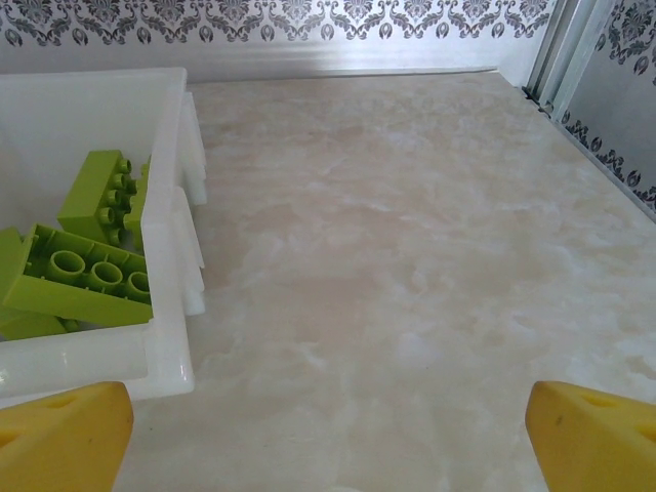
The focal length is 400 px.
Of the green bricks at (90, 245) and pixel (610, 66), which sits deeper in the scene?

Pixel (610, 66).

Distance between the green bricks at (90, 245) and pixel (302, 23) please

31.9 centimeters.

For this image, determine the depth of pixel (213, 31).

39.2 centimeters.

I need the actual distance from pixel (213, 31) to pixel (218, 83), not the on-screen one.

4.8 centimeters.

What distance separates pixel (302, 23) from the camera?

39.5 centimeters.

